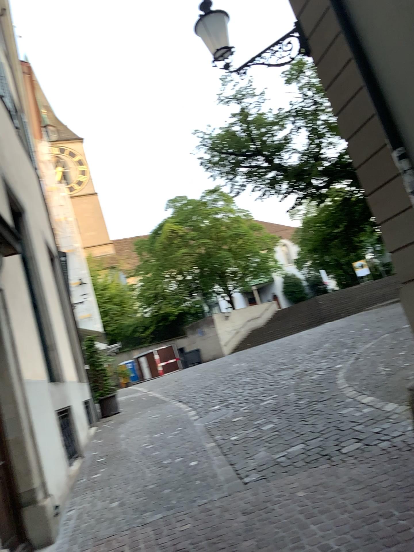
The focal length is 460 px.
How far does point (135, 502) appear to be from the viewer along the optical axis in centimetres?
445

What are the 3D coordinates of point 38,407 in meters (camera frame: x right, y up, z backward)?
(-1.74, -1.37, -4.73)

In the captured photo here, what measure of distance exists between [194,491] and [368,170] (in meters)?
3.57

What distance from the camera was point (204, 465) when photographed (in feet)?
16.2

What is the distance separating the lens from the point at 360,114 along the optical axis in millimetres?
4484

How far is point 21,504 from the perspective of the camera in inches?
165

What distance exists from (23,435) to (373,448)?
329 centimetres

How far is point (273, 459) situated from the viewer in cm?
467

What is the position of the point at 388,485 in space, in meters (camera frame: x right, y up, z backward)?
(1.35, -1.58, -3.44)

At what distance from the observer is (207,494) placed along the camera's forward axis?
4.26 m

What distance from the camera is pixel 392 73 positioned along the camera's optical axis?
3.85 meters

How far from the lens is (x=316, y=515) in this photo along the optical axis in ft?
10.7

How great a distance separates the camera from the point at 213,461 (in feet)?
16.3

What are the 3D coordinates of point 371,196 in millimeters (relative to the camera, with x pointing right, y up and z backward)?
(1667, 800, -4699)
